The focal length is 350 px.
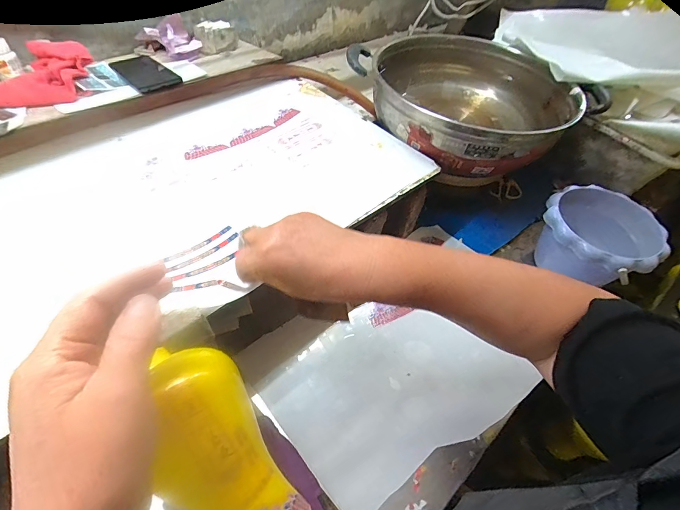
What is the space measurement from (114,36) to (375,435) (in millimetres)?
836

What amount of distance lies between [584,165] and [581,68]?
0.713ft

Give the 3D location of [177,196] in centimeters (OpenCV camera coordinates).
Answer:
(-21.5, -7.7, 46.5)

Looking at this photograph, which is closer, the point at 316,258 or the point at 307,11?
the point at 316,258

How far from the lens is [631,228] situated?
54.6 cm

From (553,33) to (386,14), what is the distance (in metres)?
0.545

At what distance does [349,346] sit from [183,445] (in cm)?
26.1

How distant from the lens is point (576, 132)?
659 millimetres

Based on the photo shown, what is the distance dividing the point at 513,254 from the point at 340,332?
1.148 ft

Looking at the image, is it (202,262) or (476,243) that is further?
(476,243)

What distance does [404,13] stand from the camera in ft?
3.861

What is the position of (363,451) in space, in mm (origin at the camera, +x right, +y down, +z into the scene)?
(27, 221, 399)

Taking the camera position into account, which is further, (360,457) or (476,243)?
(476,243)

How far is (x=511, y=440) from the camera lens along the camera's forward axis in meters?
0.722

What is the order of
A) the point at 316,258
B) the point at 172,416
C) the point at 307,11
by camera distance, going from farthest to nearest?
1. the point at 307,11
2. the point at 316,258
3. the point at 172,416

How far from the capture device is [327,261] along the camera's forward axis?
292mm

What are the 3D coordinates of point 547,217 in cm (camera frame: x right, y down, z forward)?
(30.5, -5.5, 52.0)

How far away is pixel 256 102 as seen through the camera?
0.598m

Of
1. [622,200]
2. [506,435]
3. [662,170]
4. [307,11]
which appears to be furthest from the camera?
[307,11]

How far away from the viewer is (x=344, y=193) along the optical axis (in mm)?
481

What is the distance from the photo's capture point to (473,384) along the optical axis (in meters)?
0.456

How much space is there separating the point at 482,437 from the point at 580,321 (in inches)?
7.89

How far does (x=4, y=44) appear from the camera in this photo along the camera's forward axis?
580mm
